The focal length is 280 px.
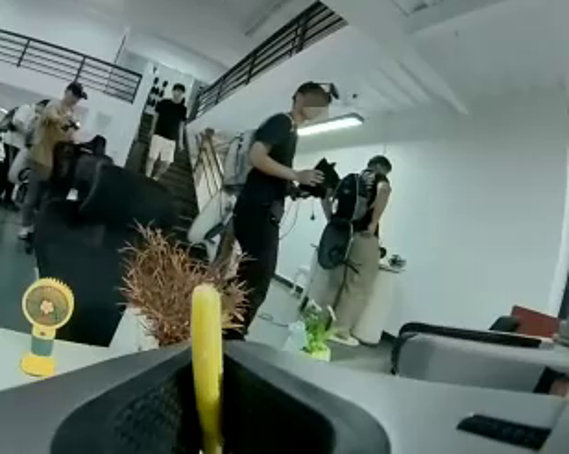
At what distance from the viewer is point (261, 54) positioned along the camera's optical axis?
12.454ft

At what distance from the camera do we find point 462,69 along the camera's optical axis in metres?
2.190

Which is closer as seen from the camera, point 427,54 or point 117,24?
point 427,54

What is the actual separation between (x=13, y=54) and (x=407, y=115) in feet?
23.259

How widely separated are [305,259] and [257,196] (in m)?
2.423

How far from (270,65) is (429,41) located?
2.152 meters

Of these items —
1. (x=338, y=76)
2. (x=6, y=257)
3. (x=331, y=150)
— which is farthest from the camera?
(x=331, y=150)

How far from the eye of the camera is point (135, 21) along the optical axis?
4.457 meters

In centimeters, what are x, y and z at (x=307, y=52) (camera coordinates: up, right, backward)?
(175.8, 30.3, -258.2)

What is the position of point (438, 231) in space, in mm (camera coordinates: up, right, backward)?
(-58, 1470, -2626)

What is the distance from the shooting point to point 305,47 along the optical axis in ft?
8.651

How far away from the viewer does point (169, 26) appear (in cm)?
478.2

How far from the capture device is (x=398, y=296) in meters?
2.778

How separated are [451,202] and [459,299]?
0.882 m

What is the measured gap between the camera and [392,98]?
3.019 m

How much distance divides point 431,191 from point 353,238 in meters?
0.983

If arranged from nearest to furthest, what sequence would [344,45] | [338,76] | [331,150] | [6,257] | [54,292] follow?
[54,292] → [6,257] → [344,45] → [338,76] → [331,150]

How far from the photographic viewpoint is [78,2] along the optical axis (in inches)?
147.62

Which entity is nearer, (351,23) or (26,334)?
(26,334)

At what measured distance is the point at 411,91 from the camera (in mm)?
2773

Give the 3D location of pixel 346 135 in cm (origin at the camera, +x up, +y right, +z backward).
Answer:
(123.8, 88.0, -379.0)

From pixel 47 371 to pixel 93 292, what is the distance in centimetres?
36.1

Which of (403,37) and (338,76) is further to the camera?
(338,76)
